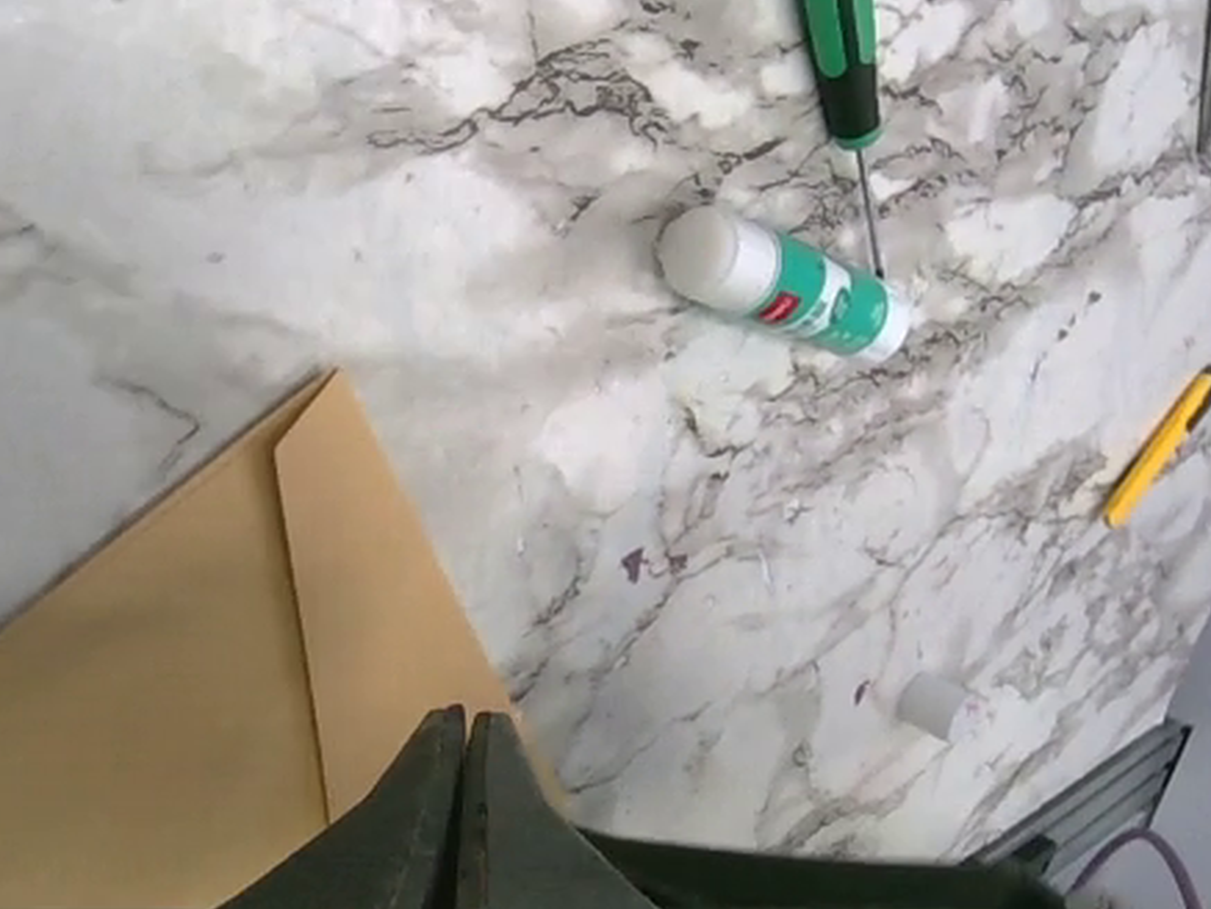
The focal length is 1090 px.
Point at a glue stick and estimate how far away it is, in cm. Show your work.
Pixel: (727, 264)
Endpoints: (767, 324), (800, 242)
Size in pixels = sqrt((800 - 767)^2 + (324 - 242)^2) = 88 px
Physical size: about 1.7 cm
Distance = focal length * physical size / size in pixels = 1090 * 1.7 / 88 = 21.1 cm
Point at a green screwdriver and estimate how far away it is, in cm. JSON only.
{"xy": [827, 18], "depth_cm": 21.1}
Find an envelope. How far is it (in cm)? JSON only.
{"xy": [223, 680], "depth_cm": 18.4}
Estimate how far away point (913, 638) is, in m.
0.383
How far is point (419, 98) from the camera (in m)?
0.168
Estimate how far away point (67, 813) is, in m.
0.174
